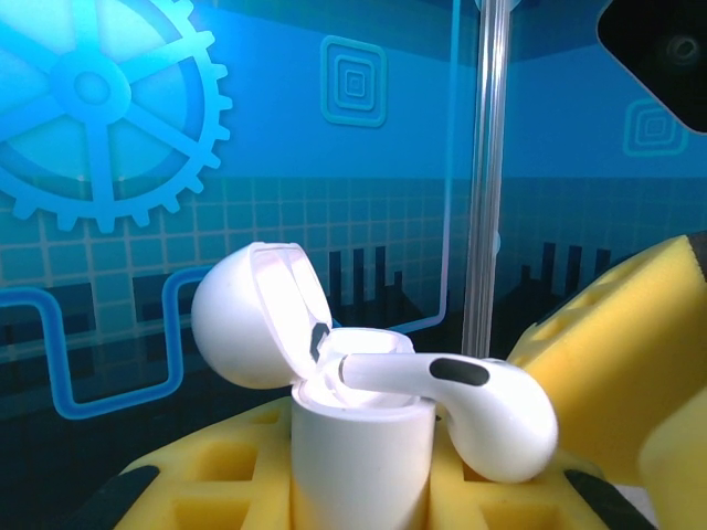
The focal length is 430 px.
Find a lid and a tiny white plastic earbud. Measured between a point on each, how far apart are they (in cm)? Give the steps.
Lid: pixel (261, 315), depth ≈ 5.2 cm
Tiny white plastic earbud: pixel (502, 420), depth ≈ 5.4 cm
Offset across the image ≈ 3.3 cm
Depth offset = 5.4 - 5.2 = 0.2 cm
Total distance = √(offset across the image² + depth offset²) = √(3.3² + 0.2²) = 3.3 cm
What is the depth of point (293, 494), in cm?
5.8
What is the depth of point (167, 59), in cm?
46.8
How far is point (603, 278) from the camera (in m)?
0.11
